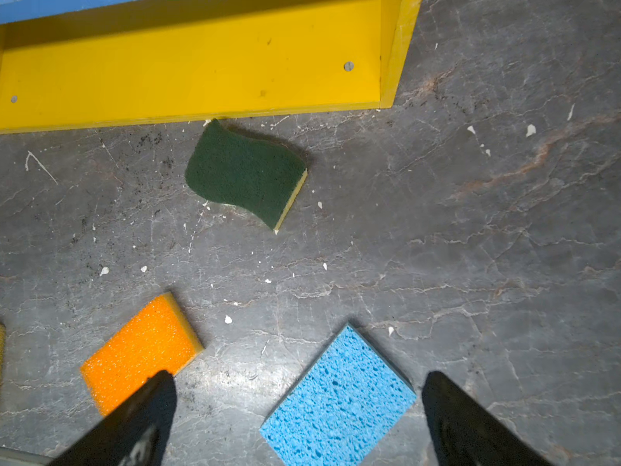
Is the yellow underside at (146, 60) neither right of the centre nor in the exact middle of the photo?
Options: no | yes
yes

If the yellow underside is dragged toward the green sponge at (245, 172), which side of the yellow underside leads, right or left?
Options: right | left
right

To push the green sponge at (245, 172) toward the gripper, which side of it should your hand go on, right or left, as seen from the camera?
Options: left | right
left

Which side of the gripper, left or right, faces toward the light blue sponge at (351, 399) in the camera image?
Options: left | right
right

